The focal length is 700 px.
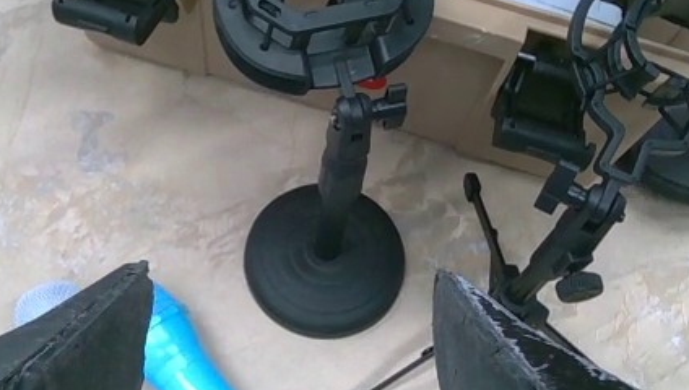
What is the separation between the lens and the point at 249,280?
1.536ft

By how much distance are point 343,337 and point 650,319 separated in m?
0.217

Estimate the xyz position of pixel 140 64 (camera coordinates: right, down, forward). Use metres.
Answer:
(-0.162, -0.104, 0.546)

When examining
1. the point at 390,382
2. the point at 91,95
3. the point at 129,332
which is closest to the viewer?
the point at 129,332

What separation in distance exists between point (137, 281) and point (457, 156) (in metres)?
0.425

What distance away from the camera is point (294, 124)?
53.5 cm

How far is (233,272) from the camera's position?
0.476 m

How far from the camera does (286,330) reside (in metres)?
0.462

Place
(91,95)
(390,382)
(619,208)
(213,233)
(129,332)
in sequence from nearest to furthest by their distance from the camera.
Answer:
1. (129,332)
2. (619,208)
3. (390,382)
4. (213,233)
5. (91,95)

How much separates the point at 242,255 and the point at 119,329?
1.186ft

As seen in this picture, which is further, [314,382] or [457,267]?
[457,267]

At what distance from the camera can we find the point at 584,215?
0.998 feet

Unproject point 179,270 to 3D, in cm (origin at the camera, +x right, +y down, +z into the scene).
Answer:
(-11.2, 5.1, 47.3)

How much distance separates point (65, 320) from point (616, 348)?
0.447 metres

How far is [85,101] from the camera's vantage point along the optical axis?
52.4cm

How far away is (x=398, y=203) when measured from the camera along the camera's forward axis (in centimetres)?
51.4

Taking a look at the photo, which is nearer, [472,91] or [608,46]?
[608,46]

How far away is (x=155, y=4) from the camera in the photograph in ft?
1.343

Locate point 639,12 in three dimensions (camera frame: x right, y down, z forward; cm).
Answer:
(12.9, -8.0, 30.4)

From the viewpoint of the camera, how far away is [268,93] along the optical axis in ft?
1.786

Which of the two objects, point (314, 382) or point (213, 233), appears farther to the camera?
point (213, 233)

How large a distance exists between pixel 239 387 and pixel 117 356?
1.097ft

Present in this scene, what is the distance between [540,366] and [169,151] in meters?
0.451
